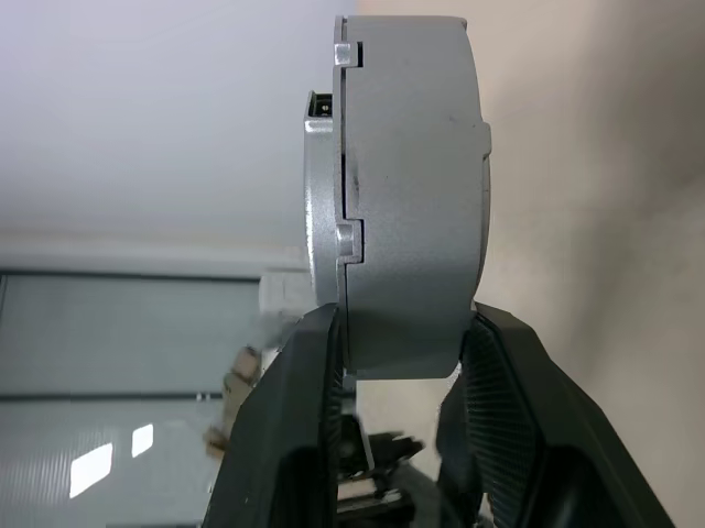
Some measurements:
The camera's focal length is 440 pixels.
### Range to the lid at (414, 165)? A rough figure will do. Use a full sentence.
Looking through the camera, the lid at (414, 165) is about 81 millimeters away.

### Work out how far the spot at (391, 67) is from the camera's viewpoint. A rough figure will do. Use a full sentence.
The estimated depth of the spot at (391, 67) from the camera is 87 millimeters.

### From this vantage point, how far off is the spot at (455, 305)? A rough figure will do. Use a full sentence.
Judging by eye, the spot at (455, 305) is 86 millimeters from the camera.

